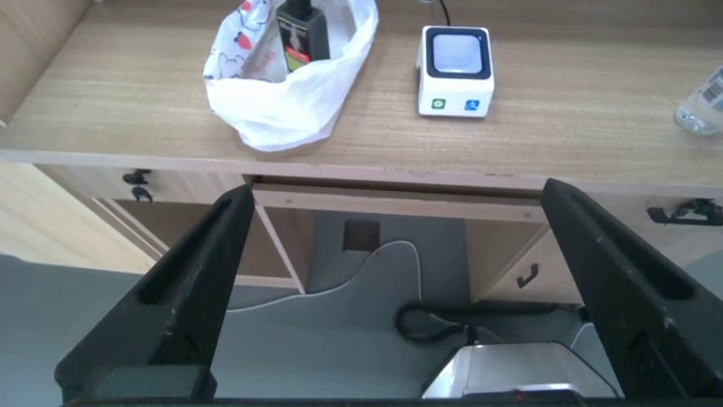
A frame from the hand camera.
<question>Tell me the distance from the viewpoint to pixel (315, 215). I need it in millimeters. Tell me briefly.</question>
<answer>I'd say 1228 mm.</answer>
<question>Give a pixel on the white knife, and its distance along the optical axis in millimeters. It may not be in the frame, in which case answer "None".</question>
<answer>None</answer>
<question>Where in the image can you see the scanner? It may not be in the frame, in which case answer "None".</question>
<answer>(456, 69)</answer>
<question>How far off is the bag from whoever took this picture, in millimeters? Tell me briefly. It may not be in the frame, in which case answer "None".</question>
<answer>I'd estimate 421 mm.</answer>
